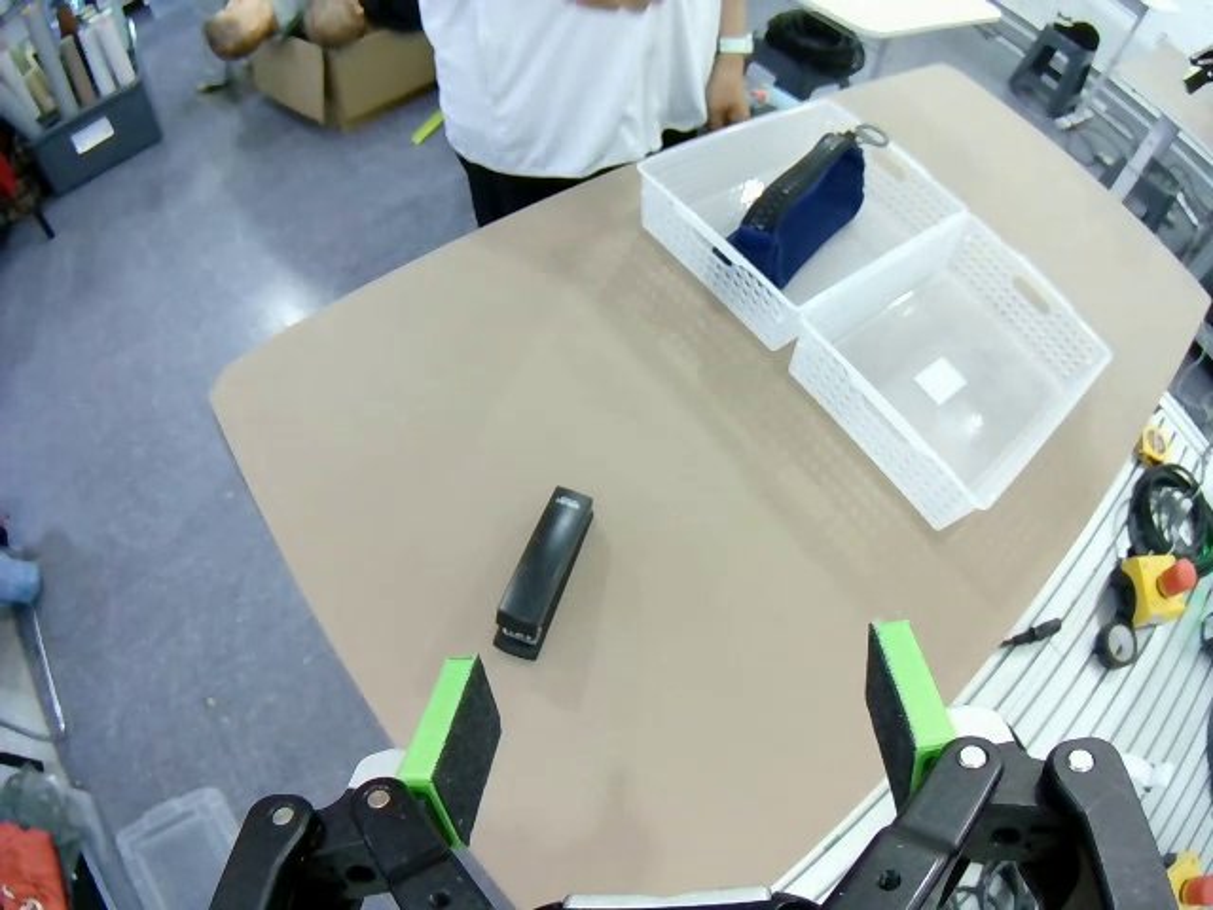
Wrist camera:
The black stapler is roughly 0.035 m across.
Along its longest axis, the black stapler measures 0.122 m.
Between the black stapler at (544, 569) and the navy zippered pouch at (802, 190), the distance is 0.405 m.
